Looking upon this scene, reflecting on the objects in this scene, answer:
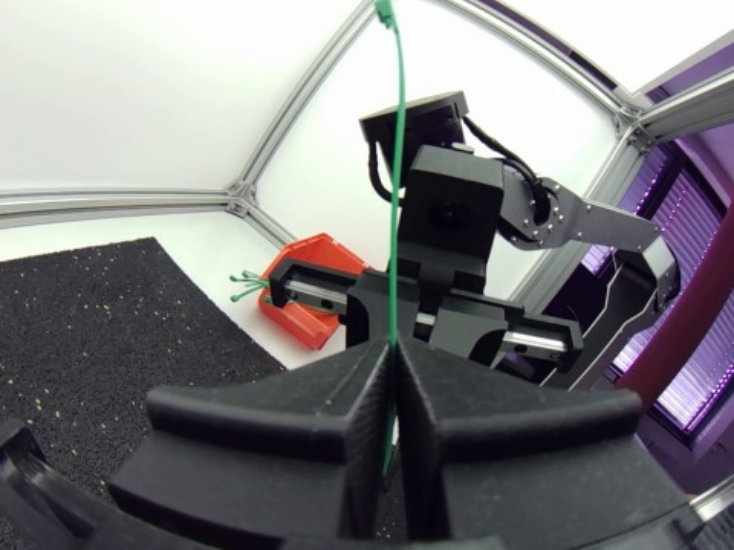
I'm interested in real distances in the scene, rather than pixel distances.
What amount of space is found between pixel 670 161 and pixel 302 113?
2756 millimetres

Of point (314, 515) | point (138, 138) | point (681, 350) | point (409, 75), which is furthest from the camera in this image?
point (681, 350)

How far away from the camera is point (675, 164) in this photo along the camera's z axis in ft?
5.738

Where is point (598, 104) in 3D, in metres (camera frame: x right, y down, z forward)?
(0.547, -0.399, 0.615)

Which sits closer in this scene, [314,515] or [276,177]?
[314,515]

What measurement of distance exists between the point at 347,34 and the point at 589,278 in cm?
169.2

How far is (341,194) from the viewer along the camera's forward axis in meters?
0.814

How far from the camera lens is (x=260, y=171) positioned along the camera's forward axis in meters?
0.844

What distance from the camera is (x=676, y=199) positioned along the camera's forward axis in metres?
1.865

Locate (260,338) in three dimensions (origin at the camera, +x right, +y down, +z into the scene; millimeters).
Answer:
(-164, 99, 512)

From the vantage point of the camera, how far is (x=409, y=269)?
163 mm

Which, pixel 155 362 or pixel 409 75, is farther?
pixel 409 75

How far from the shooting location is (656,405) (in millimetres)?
2039

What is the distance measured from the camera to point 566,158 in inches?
26.26

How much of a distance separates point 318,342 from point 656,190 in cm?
274.4

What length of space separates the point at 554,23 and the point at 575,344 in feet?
2.422

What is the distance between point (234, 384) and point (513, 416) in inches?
16.14

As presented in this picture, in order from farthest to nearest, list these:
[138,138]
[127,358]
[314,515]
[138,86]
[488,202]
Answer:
1. [138,138]
2. [138,86]
3. [127,358]
4. [488,202]
5. [314,515]

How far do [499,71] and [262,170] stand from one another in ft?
2.101

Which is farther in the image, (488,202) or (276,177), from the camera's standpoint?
(276,177)

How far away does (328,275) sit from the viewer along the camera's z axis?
0.590 feet

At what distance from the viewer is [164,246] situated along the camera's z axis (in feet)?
1.736

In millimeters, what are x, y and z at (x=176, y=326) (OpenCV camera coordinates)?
(-246, 69, 398)
